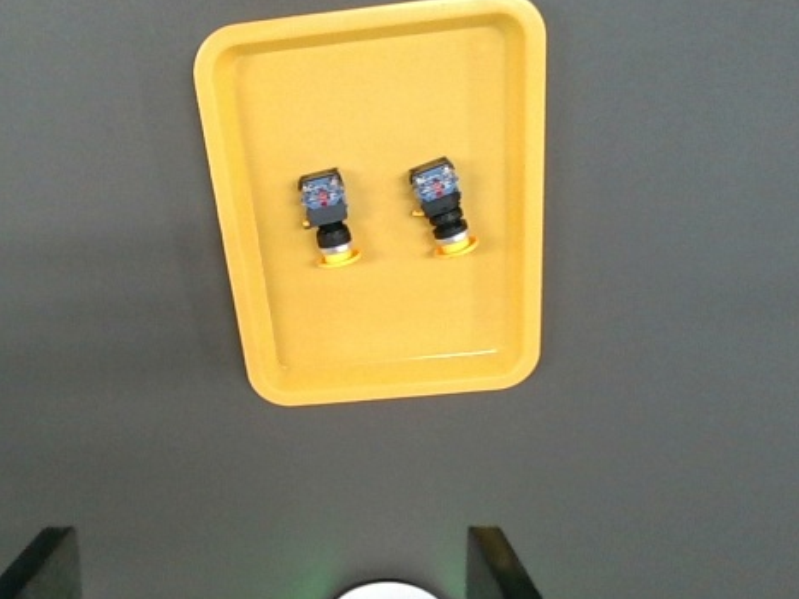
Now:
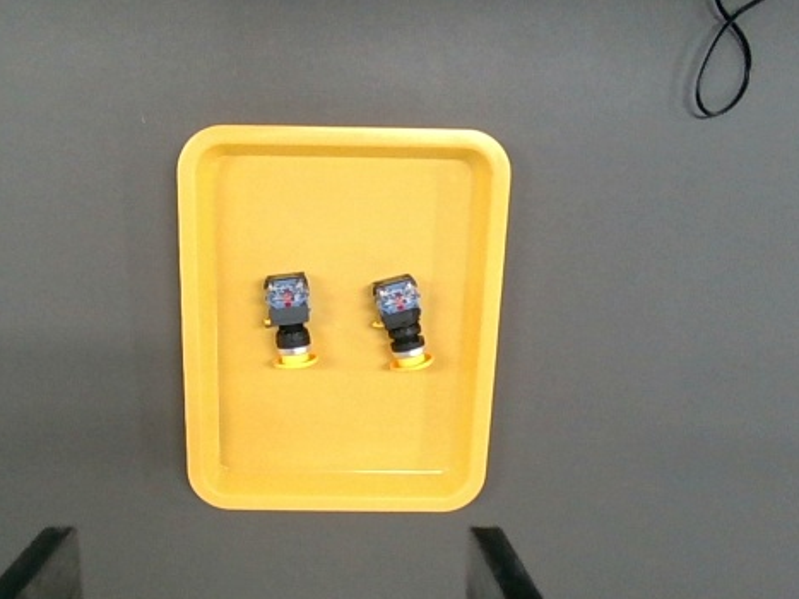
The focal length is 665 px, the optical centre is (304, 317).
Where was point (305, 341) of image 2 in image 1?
[346, 238]
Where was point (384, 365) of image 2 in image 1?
[428, 253]
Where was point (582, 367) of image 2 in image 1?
[635, 232]
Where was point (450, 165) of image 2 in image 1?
[480, 32]
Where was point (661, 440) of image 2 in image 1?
[722, 298]
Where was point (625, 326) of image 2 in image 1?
[680, 184]
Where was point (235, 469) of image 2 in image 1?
[293, 368]
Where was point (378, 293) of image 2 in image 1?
[415, 181]
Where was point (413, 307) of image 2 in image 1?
[452, 191]
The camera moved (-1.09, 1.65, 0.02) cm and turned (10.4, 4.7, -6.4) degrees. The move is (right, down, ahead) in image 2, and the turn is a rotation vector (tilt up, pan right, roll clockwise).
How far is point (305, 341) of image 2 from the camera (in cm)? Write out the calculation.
Match in image 1: (346, 238)
Lens distortion: small
Without the rotation = (346, 238) rotated by (-10.4, -4.7, 6.4) degrees = (293, 361)
Shift in y = 361 − 341 = 20 px
Pixels from centre = 361 − 317 = 44 px
Depth = (focal length × move down − pixels from centre × move ahead) / shift = (665 × 1.65 − 44 × 0.02) / 20 = (1097.25 − 0.88) / 20 = 1096.37 / 20 = 54.8 cm
